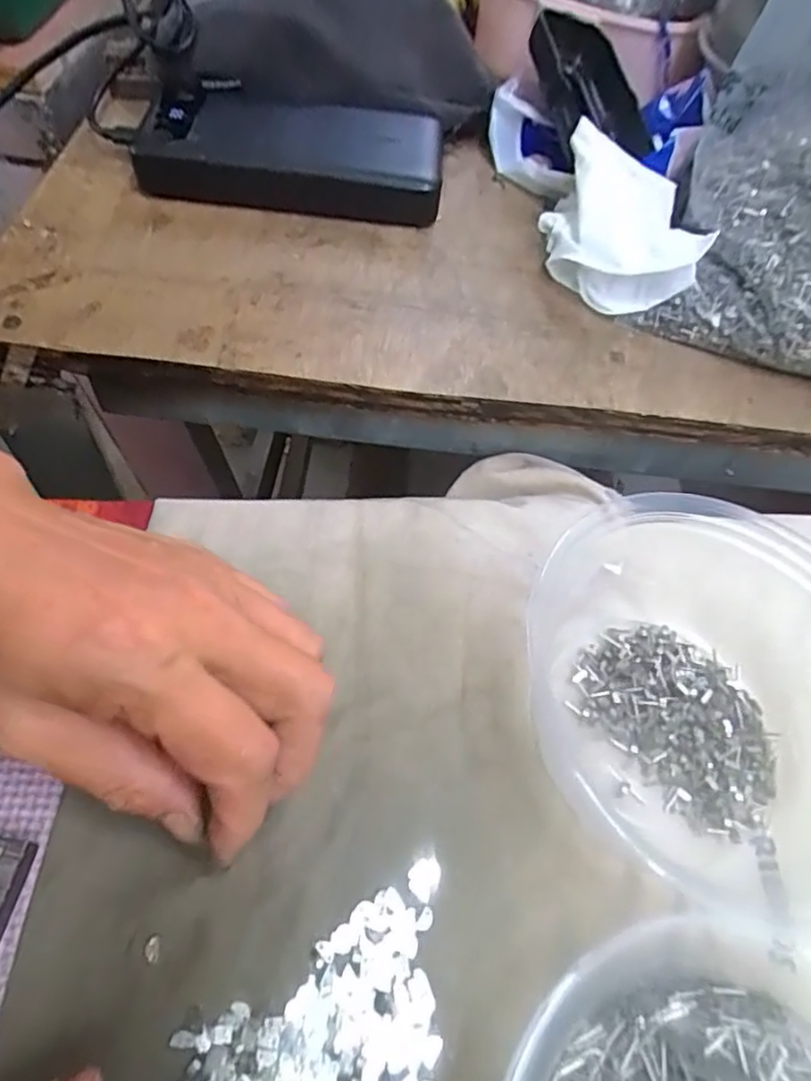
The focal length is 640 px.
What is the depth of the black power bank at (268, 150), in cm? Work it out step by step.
Opposite edges: (135, 137), (442, 172)
Actual span ~ 16.5 cm
Apparent span = sqrt((442 - 135)**2 + (172 - 137)**2) = 309 px
Distance = focal length * actual span / apparent span = 640 * 16.5 / 309 = 34.2 cm
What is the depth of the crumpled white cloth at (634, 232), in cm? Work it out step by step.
Opposite edges: (571, 137), (714, 243)
Actual span ~ 8.7 cm
Apparent span = sqrt((714 - 571)**2 + (243 - 137)**2) = 178 px
Distance = focal length * actual span / apparent span = 640 * 8.7 / 178 = 31.3 cm
